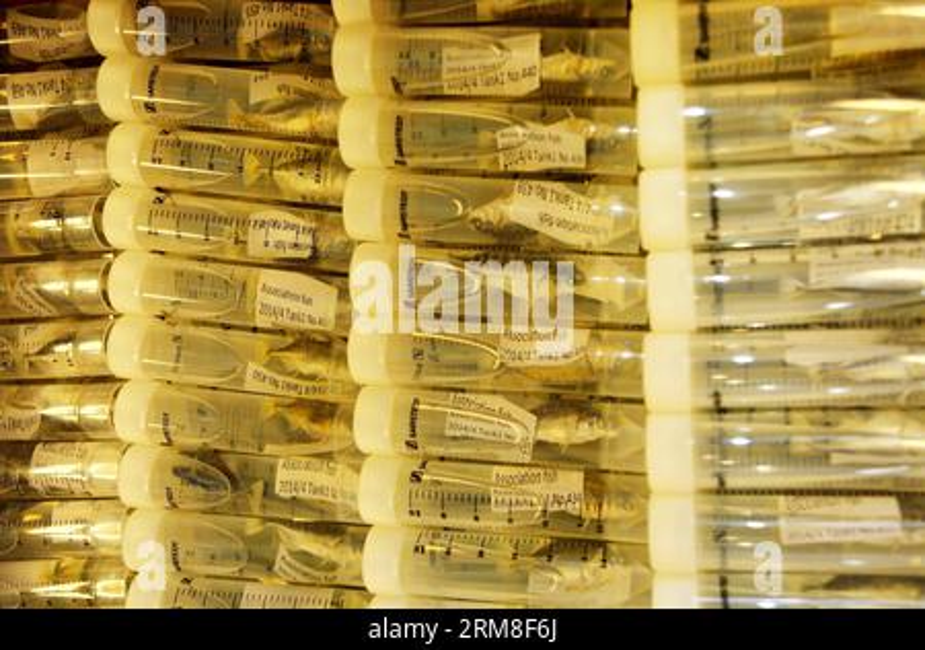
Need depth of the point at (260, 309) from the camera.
approximately 60.0 centimetres

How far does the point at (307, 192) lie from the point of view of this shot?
approximately 60.0 centimetres

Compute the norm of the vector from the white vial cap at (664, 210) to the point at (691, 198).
approximately 1.2 centimetres

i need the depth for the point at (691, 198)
approximately 55.3 centimetres

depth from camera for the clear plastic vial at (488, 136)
approximately 58.0 centimetres

